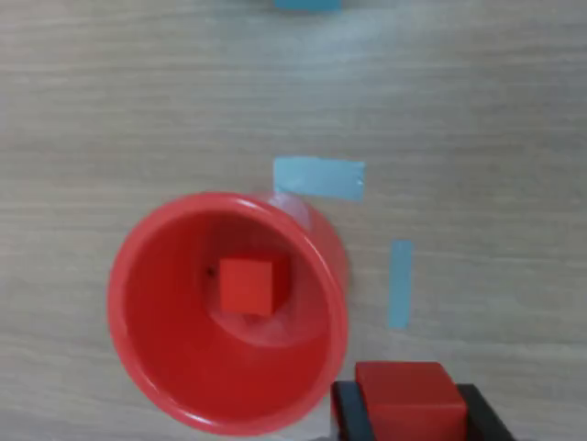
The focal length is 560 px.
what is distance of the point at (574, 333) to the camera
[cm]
Looks like 25.7 cm.
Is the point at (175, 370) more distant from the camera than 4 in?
Yes
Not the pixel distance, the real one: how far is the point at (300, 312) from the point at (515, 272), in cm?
I'd say 10.2 cm.
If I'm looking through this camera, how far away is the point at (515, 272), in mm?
It's about 257 mm away.
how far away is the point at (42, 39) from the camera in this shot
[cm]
I'd say 28.7 cm.
